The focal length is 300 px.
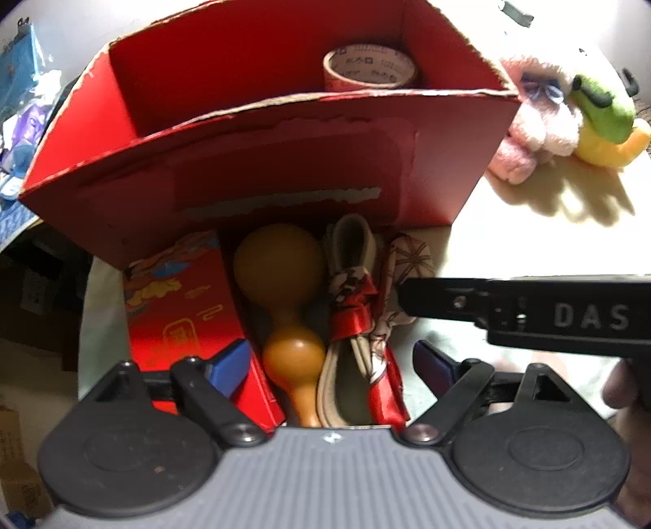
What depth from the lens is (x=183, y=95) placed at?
10.10 inches

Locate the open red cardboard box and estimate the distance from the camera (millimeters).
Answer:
[261,171], 144 millimeters

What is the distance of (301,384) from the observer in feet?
0.522

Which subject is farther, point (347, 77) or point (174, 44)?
point (347, 77)

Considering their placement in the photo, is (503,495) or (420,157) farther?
(420,157)

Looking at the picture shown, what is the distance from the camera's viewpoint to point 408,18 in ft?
0.650

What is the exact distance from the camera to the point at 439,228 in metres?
0.228

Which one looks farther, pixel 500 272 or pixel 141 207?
pixel 500 272

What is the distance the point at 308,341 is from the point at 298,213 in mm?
79

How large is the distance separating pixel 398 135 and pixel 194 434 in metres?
0.140

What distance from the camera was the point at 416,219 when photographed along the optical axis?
0.700ft

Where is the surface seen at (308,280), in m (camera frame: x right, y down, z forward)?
(-0.016, 0.005, 0.173)

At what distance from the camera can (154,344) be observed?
16.0cm

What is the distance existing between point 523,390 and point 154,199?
0.624 feet

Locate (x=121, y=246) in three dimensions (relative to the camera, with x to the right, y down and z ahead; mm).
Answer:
(-162, -19, 187)

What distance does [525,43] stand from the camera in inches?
6.68

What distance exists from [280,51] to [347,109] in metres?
0.200

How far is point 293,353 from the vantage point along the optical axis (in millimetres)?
159
